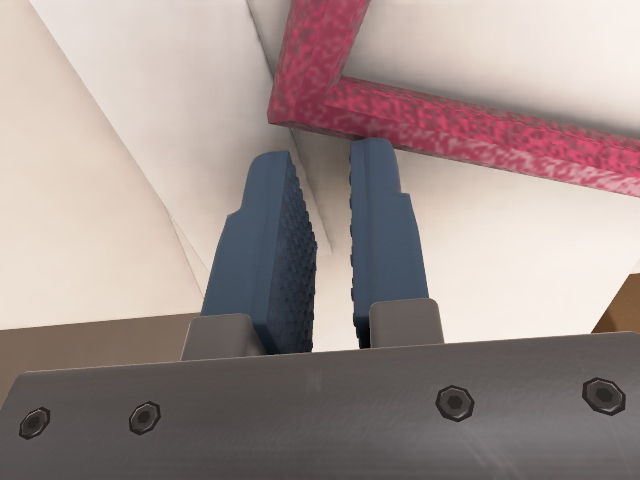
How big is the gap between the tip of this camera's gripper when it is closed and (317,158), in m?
0.018

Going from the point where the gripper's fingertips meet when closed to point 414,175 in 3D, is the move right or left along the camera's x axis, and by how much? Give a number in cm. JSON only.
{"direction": "right", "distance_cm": 2.6}

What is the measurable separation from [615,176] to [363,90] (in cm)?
7.2

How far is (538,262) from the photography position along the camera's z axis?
6.87 inches

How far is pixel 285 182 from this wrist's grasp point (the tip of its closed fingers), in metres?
0.023

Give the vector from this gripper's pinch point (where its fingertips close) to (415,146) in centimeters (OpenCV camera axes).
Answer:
(2.1, -1.2, -1.3)

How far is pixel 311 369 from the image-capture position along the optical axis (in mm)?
67

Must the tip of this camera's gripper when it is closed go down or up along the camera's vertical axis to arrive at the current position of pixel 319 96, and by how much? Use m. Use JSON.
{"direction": "up", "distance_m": 0.022}

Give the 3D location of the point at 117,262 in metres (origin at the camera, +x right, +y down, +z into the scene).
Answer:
(-0.080, 0.009, 0.185)

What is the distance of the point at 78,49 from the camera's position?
11.7 cm

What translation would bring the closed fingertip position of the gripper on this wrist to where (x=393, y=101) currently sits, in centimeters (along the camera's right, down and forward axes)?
(1.5, -2.2, -1.7)

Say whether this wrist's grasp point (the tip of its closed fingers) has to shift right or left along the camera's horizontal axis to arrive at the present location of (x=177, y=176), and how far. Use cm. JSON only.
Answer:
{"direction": "left", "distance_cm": 4.8}

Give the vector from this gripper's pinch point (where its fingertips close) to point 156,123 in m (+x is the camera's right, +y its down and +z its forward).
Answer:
(-0.050, -0.022, 0.001)

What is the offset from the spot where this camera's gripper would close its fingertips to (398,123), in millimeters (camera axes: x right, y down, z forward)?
(16, -17, -17)

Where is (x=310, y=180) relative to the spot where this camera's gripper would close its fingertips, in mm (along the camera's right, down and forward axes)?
(-6, -8, 17)

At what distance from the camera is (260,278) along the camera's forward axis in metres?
0.090

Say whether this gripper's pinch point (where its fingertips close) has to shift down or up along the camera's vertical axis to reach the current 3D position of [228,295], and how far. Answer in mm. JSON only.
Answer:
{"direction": "down", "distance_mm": 22}

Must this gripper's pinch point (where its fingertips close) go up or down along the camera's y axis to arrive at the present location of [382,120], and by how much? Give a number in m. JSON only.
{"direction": "up", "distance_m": 0.018}
